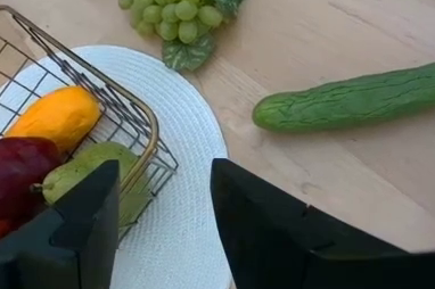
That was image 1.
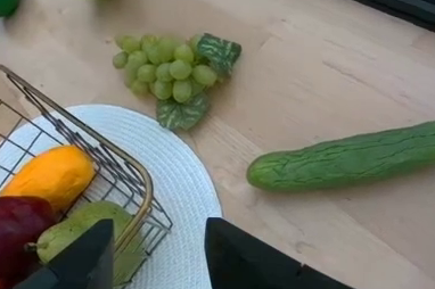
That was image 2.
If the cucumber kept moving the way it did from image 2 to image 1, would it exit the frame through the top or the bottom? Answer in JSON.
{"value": "the top"}
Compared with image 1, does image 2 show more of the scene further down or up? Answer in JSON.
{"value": "up"}
